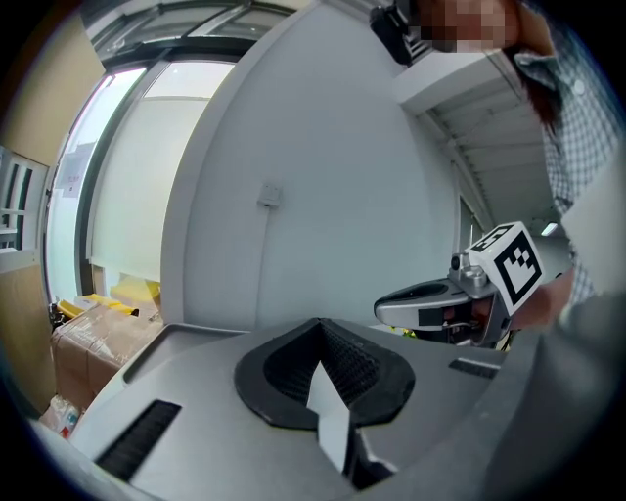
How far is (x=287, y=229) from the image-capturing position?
583mm

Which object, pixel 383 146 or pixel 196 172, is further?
pixel 383 146

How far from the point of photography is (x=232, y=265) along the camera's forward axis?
1.661ft

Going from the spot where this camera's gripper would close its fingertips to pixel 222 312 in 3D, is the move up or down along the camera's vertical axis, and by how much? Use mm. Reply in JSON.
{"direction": "down", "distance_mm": 196}

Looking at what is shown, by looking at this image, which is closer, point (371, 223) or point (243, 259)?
point (243, 259)

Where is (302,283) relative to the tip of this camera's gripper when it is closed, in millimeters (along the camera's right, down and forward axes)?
(-61, 95, 511)

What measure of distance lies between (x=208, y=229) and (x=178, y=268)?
0.590 ft

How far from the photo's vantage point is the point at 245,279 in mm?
527

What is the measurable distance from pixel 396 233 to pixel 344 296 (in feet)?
1.650

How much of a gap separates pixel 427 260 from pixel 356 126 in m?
1.107

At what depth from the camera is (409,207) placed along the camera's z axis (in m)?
0.886

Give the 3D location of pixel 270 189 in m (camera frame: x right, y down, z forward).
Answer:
(-0.170, -0.226, 0.525)

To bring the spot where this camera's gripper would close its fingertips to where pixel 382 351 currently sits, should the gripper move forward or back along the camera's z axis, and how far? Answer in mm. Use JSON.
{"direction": "back", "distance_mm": 53}

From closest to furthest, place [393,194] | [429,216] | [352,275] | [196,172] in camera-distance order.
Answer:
1. [196,172]
2. [352,275]
3. [393,194]
4. [429,216]

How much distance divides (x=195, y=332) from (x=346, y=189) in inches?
32.43

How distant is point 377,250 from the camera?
2.559 feet

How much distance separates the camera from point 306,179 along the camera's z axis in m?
0.598

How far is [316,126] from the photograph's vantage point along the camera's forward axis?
59.4 centimetres

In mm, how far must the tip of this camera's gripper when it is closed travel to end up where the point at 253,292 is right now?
511

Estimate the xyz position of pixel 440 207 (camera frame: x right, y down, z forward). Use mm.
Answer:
(1174, -383, 1111)

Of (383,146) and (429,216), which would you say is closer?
(383,146)

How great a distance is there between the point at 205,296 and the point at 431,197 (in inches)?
64.13

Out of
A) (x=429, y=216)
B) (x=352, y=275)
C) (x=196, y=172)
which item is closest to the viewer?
(x=196, y=172)

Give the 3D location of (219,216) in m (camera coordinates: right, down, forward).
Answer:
(-0.349, -0.117, 0.479)

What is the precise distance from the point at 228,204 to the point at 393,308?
0.581m

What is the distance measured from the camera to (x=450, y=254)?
1269 mm

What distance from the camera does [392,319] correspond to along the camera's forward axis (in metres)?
0.148
